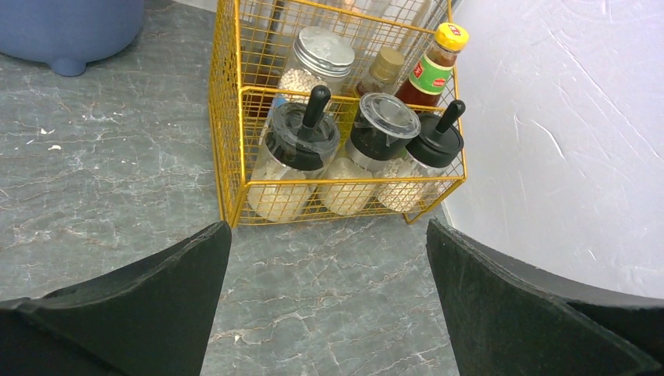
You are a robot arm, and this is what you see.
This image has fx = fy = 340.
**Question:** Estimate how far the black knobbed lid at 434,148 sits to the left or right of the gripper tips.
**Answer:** 11.0 cm to the right.

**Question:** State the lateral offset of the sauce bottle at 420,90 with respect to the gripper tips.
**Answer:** 10.2 cm to the right.

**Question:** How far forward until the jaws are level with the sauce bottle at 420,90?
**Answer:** 23.9 cm.

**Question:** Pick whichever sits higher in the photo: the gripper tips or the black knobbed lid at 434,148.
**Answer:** The black knobbed lid at 434,148.

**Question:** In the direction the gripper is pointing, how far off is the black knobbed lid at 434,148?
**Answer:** 17.1 cm.

